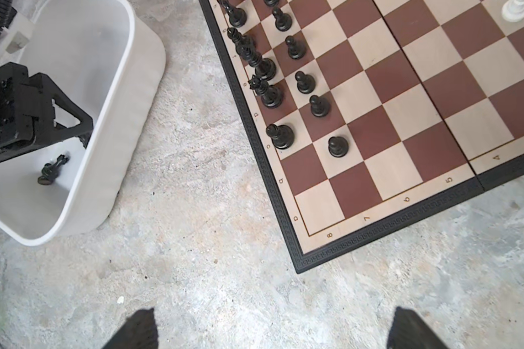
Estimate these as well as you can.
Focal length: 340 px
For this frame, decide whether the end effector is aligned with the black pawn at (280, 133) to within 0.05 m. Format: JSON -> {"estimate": true}
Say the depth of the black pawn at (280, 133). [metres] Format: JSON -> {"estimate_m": 0.279}
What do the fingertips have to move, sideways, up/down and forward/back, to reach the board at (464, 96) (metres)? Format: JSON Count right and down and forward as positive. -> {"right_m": 0.143, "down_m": -0.002, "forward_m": 0.167}
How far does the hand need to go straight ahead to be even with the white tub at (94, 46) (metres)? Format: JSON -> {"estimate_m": 0.379}
